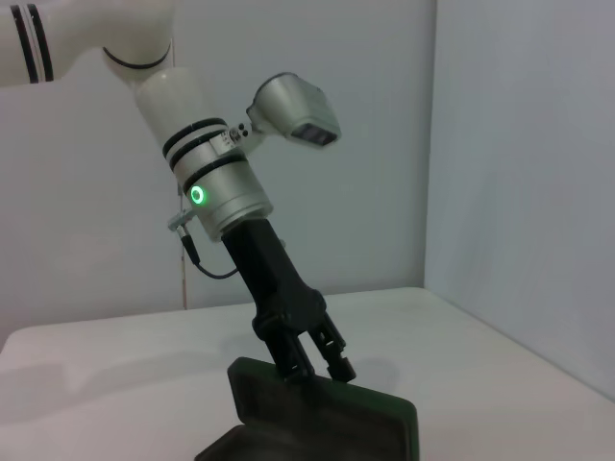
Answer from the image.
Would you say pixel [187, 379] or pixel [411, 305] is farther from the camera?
Pixel [411, 305] is further.
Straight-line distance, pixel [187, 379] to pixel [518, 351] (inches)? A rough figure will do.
~16 inches
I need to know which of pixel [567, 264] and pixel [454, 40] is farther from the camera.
My answer is pixel [454, 40].
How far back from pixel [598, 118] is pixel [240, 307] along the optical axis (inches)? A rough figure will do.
Something like 11 inches.
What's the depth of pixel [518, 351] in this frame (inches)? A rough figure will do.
I'd estimate 29 inches.
